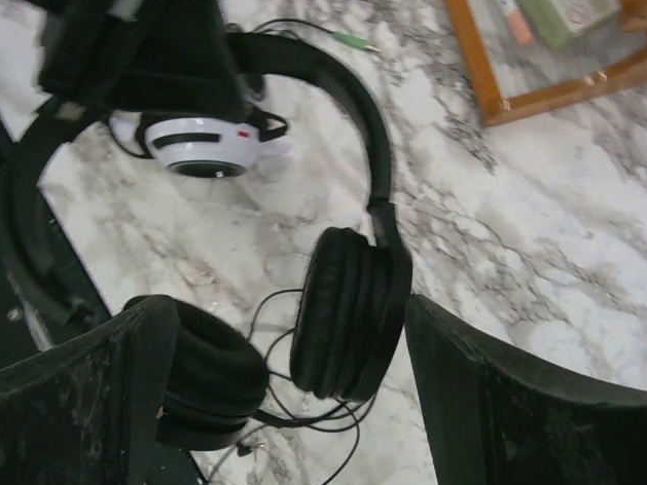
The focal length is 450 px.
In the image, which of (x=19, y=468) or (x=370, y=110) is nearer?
(x=19, y=468)

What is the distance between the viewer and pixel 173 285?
418 mm

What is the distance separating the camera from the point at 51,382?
0.075 meters

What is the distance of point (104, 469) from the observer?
0.094 meters

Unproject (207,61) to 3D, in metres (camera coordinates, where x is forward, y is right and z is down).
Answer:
(0.194, -0.051, -0.080)

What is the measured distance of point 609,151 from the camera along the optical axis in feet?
1.401

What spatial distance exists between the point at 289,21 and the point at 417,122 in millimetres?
164

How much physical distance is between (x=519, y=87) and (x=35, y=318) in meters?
0.514

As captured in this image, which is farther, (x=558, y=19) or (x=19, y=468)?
(x=558, y=19)

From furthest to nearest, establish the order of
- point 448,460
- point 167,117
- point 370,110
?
point 167,117
point 370,110
point 448,460

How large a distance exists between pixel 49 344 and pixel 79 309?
289 mm

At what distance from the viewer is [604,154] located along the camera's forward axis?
1.401ft

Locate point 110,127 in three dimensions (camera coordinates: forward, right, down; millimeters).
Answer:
(428, -209, -113)

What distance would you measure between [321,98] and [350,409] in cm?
29.4

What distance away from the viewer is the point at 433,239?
0.420 meters

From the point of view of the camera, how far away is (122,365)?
103 millimetres

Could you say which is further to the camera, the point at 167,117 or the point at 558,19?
the point at 558,19

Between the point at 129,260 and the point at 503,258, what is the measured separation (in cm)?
35.3

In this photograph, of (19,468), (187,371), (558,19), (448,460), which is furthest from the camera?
(558,19)

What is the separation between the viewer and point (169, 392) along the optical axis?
14.5 cm

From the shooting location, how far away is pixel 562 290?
413mm

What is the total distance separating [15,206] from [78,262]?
0.888 feet

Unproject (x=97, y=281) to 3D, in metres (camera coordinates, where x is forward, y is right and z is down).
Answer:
(0.420, -0.218, 0.037)
